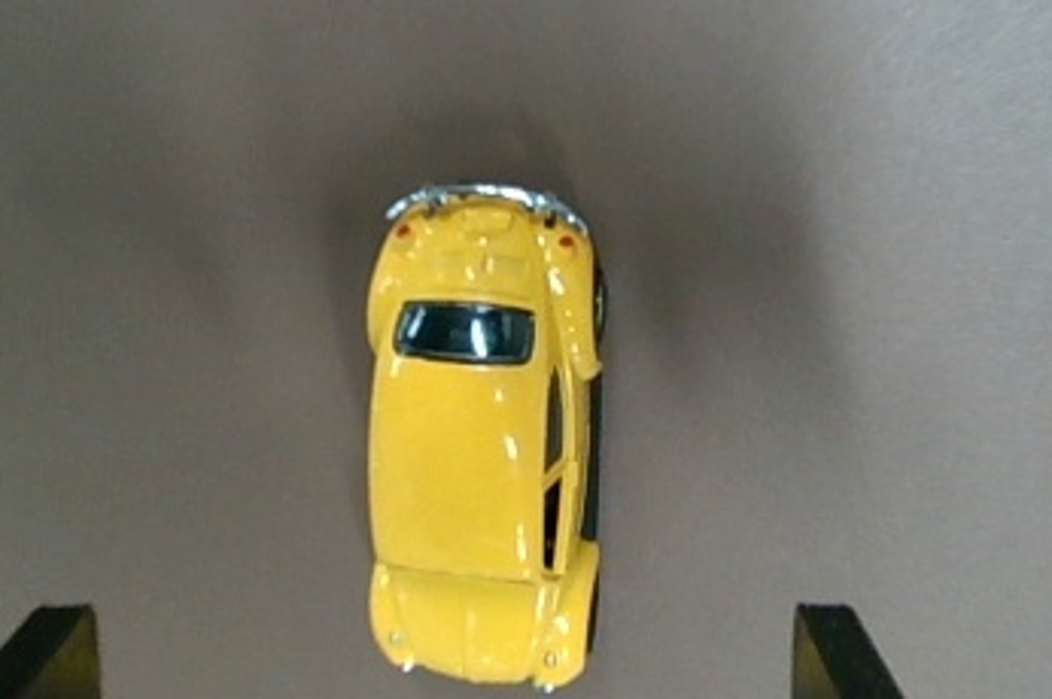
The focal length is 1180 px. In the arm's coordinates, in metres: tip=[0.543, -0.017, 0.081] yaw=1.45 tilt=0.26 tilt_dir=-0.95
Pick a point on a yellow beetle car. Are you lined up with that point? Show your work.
Yellow beetle car: pixel (491, 299)
Where the gripper would land: (523, 445)
Gap right in the image ≈ -0.007 m
Gap up in the image ≈ 0.025 m
Image right, in the arm's axes = (cos(yaw), sin(yaw)) = (cos(1.45), sin(1.45)) = (0.121, 0.993)
Image up, in the arm's axes = (-sin(yaw), cos(yaw)) = (-0.993, 0.121)
Move = gap right · image right + gap up · image up = -0.007 · (0.121, 0.993) + 0.025 · (-0.993, 0.121) = (-0.026, -0.004) m
Goal = tip + move = (0.543, -0.017) + (-0.026, -0.004) = (0.517, -0.021) m
Length of the move = √((-0.026)² + (-0.004)²) = 0.026 m
Lined up (within 0.02 m)? 0.026 ≥ 0.02, so no
